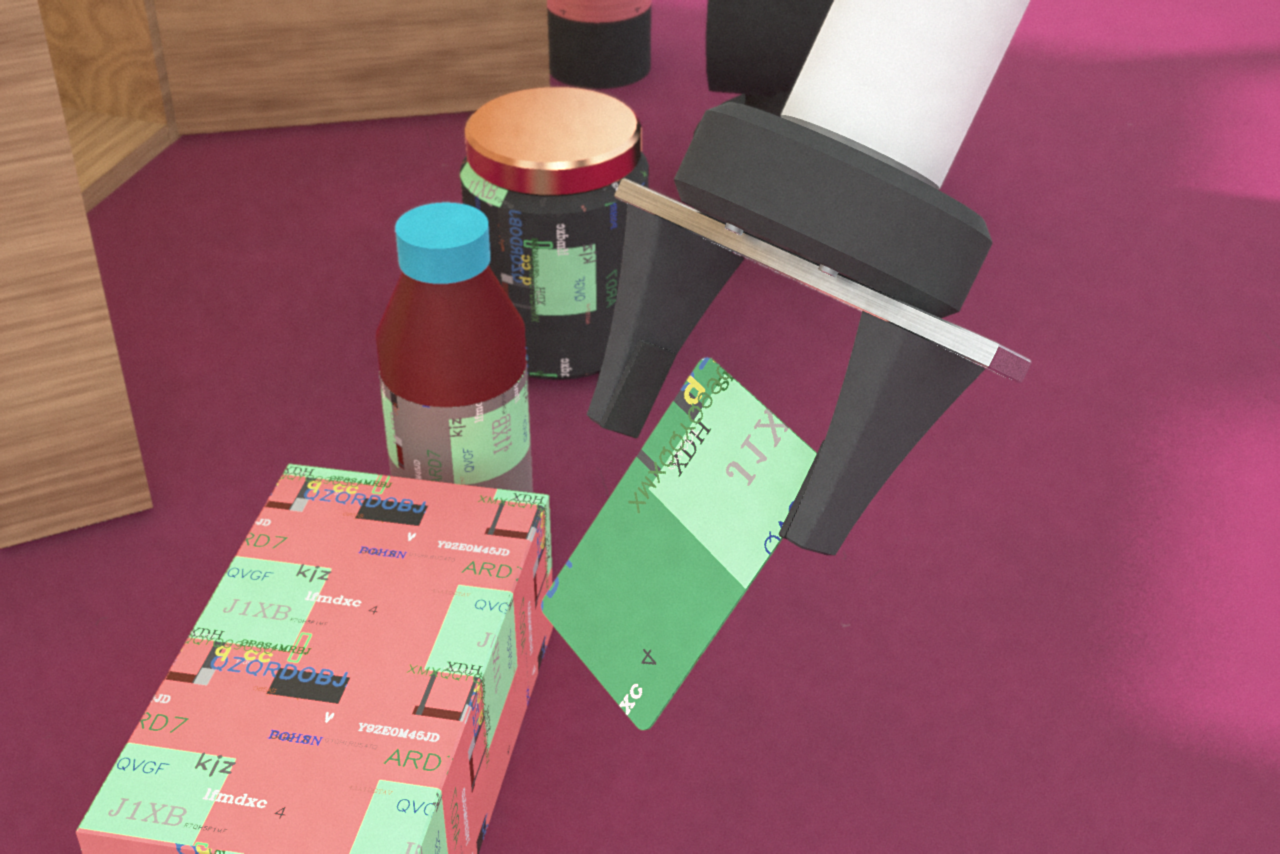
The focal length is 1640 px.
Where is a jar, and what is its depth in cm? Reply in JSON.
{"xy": [555, 215], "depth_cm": 64.5}
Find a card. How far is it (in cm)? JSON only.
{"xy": [678, 541], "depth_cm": 43.0}
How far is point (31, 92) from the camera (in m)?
0.520
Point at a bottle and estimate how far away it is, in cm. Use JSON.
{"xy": [453, 358], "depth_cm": 53.8}
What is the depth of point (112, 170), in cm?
82.9
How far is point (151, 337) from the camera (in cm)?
72.6
